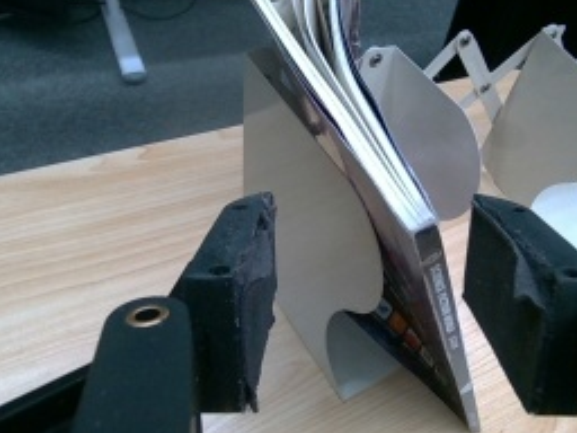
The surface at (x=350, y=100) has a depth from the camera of 12.6 cm.
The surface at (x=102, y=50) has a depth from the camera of 163.3 cm.
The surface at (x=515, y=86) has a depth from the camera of 37.9 cm.
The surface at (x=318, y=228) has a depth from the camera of 24.2 cm.
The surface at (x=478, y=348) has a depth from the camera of 34.4 cm.
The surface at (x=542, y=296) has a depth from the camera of 7.2 cm.
